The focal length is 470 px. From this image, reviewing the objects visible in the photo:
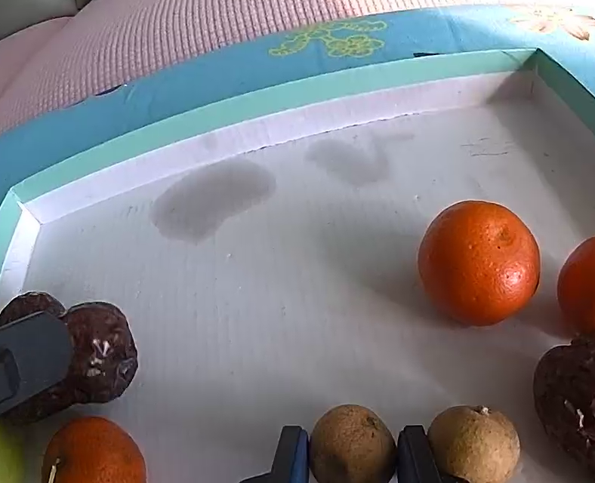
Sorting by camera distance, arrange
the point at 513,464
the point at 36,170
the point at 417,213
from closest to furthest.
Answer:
the point at 513,464 < the point at 417,213 < the point at 36,170

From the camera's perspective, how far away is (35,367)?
0.327ft

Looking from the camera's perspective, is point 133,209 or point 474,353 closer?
point 474,353

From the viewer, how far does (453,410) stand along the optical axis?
0.107m

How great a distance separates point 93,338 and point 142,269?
0.059 metres

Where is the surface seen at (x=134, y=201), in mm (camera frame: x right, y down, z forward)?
(-83, -23, 228)

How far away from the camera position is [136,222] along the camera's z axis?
216mm

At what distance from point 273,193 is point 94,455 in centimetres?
13.2

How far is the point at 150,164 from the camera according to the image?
0.751 feet

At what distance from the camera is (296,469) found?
94 mm

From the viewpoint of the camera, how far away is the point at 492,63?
0.209m

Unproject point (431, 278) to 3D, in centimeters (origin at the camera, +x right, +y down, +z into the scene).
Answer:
(4.1, 1.1, 13.7)

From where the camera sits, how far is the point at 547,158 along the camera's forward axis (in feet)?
0.619

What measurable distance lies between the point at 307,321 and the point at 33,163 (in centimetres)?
25.0

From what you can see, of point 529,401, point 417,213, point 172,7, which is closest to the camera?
point 529,401

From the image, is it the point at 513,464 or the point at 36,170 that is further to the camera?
the point at 36,170

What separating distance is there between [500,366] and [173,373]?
0.112m

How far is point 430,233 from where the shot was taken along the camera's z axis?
14.0 cm

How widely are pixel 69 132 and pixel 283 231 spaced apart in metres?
0.213

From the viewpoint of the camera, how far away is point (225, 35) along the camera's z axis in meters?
0.374

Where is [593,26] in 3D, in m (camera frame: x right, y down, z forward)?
(0.217, -0.178, 0.277)

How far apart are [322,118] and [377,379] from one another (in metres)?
0.136
